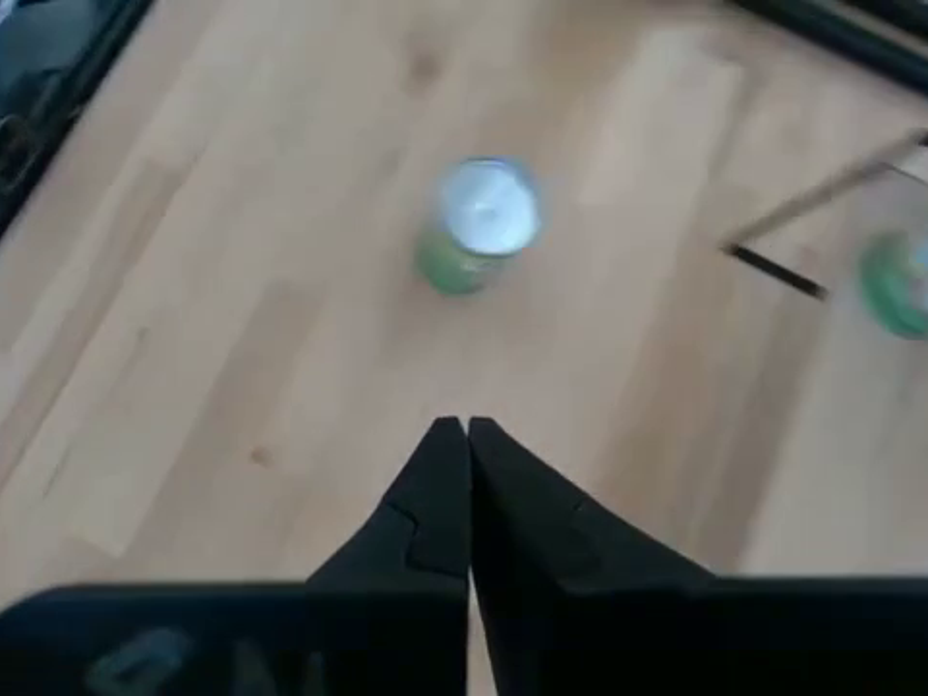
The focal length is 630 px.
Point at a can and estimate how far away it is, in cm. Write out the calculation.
Location: (486, 225)
Edge pixels: (441, 186), (507, 259)
Apparent size = sqrt((507 - 441)^2 + (259 - 186)^2) = 98 px
True size: about 6.3 cm
Distance = focal length * true size / apparent size = 630 * 6.3 / 98 = 40.5 cm
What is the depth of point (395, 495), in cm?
7.4
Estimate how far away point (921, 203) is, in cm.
37.0
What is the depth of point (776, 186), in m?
0.54
